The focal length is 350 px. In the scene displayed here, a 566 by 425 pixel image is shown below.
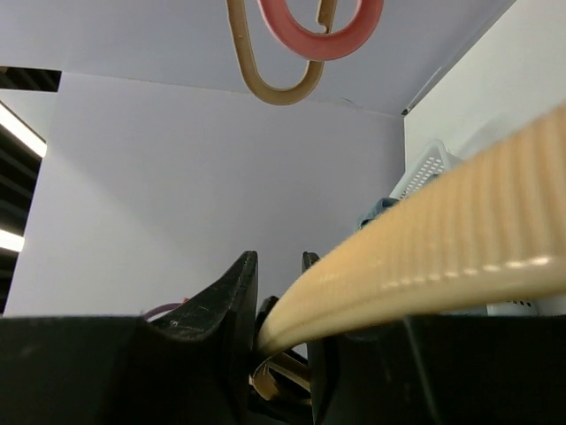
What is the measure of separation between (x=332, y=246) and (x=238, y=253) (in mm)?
245

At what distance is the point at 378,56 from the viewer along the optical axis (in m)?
0.810

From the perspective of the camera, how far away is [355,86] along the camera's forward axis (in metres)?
0.926

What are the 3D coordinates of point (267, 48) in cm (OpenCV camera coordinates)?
(-3.2, -37.7, 80.2)

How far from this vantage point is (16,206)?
2428 mm

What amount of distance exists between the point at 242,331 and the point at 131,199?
84.5cm

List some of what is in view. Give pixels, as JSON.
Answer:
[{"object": "hanger", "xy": [442, 257]}]

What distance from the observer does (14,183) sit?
2.432 meters

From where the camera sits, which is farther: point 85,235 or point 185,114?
point 185,114

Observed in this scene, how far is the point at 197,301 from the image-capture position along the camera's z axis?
0.091 metres

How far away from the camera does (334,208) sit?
937 mm

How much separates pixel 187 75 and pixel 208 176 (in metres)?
0.270

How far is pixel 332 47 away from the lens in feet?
0.718

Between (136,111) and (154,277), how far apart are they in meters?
0.435

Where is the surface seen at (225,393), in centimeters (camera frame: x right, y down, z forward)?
(-1.1, 3.6, 6.9)

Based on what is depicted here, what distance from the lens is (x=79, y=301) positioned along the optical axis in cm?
78.0

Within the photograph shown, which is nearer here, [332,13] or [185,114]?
[332,13]

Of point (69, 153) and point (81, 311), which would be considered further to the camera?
point (69, 153)
